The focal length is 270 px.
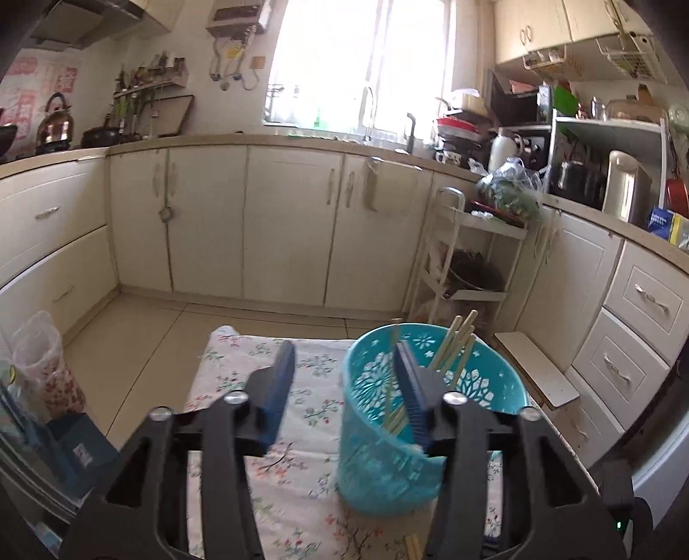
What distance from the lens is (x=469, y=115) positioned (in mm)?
1125

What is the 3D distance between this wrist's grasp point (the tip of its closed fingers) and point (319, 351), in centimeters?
27.0

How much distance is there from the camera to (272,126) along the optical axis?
1294 mm

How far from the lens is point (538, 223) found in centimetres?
79.7

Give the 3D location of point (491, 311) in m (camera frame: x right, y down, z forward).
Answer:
(0.668, 0.142, 1.046)

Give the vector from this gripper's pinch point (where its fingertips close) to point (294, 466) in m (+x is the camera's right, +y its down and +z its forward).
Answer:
(-0.048, 0.153, 0.085)

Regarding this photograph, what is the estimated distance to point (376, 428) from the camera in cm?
11.5

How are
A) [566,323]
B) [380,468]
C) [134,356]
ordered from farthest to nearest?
[134,356]
[566,323]
[380,468]

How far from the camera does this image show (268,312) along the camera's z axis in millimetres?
1193

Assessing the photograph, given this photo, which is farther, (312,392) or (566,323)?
(566,323)

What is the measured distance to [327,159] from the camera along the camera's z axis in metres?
0.923

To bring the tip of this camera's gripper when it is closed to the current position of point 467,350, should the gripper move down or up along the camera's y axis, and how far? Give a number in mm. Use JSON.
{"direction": "down", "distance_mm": 22}

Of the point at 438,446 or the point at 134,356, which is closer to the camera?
the point at 438,446

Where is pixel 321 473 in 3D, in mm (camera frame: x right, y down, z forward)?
(-21, 194, 213)

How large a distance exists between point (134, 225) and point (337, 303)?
3.376 ft

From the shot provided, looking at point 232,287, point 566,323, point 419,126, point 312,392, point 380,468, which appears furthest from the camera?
point 419,126

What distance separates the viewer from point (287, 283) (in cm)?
112.7

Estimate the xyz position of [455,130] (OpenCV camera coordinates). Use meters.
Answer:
(0.574, -0.761, 1.105)

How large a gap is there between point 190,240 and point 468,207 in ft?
3.775

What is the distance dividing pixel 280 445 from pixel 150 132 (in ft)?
5.284

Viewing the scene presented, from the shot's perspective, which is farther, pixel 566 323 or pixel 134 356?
pixel 134 356

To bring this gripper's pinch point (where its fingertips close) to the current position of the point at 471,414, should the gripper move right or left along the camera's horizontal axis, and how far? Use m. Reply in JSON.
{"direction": "right", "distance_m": 0.039}

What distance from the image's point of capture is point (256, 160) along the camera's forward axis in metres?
0.894

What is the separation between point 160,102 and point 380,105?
4.450ft

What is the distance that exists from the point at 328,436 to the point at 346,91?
1657mm

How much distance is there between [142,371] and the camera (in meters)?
0.712

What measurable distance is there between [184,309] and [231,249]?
0.402 metres
